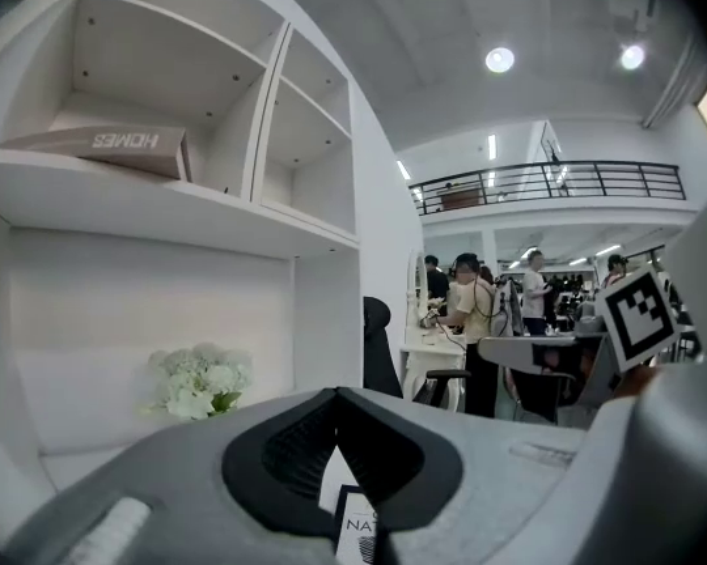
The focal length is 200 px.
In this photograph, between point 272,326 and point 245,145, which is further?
point 272,326

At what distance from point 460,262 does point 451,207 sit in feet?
9.92

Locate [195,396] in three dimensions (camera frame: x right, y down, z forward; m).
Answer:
(-0.212, 0.155, 0.195)

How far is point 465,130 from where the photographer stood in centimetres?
362.4

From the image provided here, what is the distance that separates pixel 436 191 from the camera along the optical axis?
4.13m

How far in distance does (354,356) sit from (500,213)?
4224mm

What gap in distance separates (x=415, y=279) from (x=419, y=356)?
0.68 m

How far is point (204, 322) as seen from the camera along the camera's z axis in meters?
0.37

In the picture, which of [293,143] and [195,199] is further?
[293,143]

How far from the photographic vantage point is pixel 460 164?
13.273ft

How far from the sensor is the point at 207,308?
0.38 m

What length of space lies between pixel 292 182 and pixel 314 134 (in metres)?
0.19

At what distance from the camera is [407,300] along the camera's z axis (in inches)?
64.72

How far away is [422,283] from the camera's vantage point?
1.96 m

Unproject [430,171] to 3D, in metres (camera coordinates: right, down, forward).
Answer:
(1.899, -2.720, 4.414)

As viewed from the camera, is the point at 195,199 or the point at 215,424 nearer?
the point at 215,424

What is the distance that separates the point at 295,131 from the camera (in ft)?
1.43

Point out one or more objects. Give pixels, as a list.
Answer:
- white shelf (121,185)
